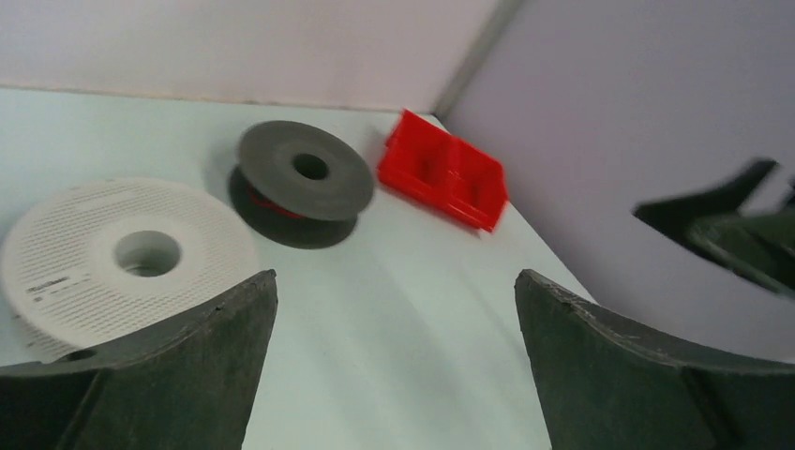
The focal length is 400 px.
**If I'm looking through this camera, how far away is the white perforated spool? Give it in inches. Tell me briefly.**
I'd estimate 12.5 inches.

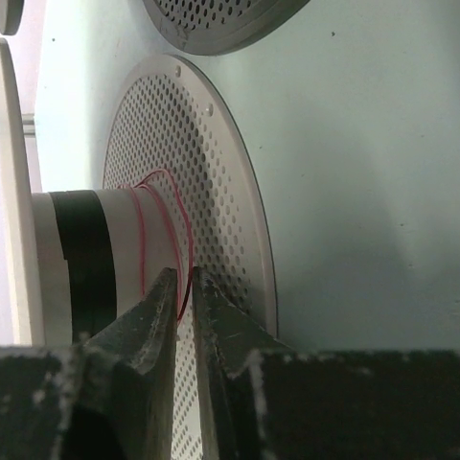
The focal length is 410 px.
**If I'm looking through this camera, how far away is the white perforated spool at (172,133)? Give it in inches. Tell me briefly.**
I'd estimate 6.6 inches.

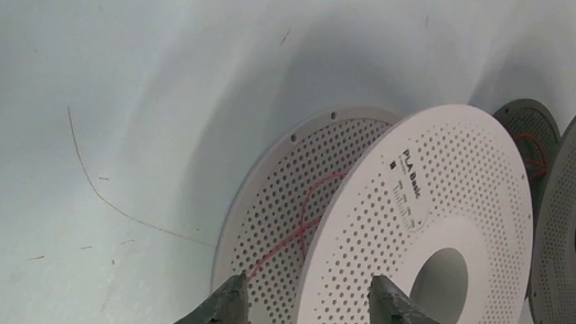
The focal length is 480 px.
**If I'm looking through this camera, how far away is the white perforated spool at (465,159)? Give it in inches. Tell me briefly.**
I'd estimate 9.4 inches.

